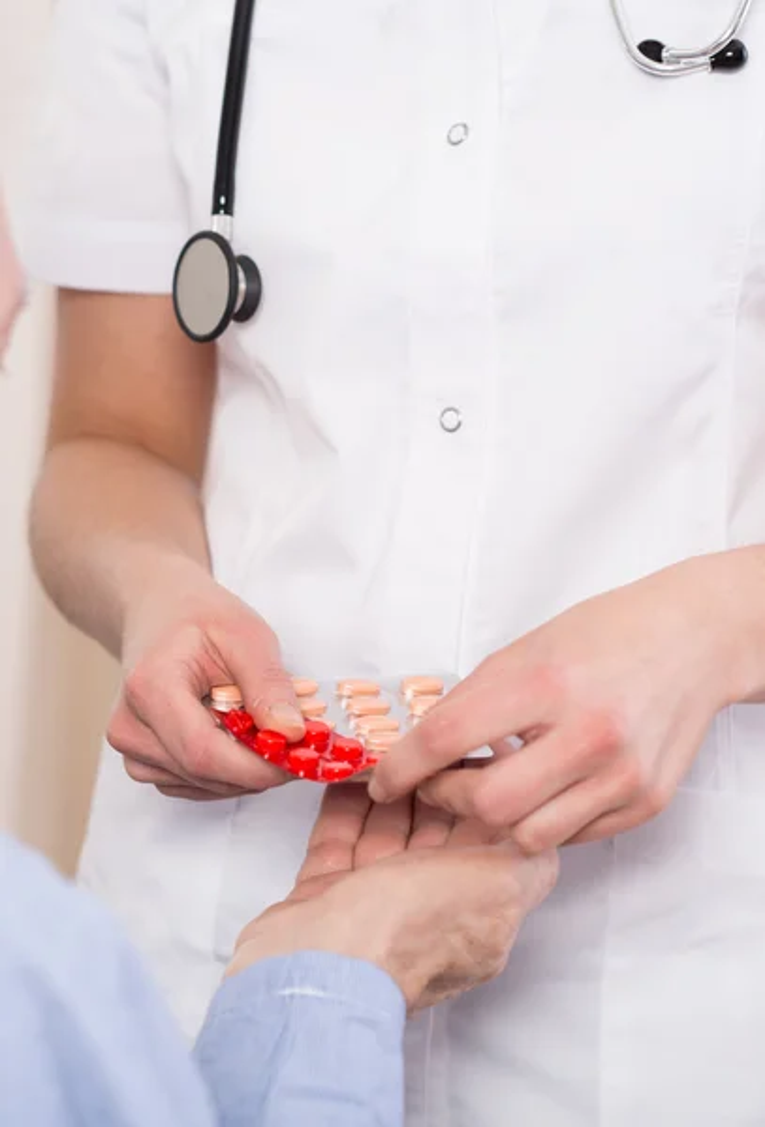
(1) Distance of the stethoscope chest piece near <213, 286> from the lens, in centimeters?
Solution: 112.1 cm
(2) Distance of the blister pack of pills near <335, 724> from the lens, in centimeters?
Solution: 105.8 cm
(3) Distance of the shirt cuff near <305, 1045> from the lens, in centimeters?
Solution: 87.5 cm
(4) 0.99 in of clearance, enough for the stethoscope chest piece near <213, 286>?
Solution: no
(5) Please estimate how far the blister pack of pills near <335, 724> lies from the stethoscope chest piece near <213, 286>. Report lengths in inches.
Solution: 8.5 in
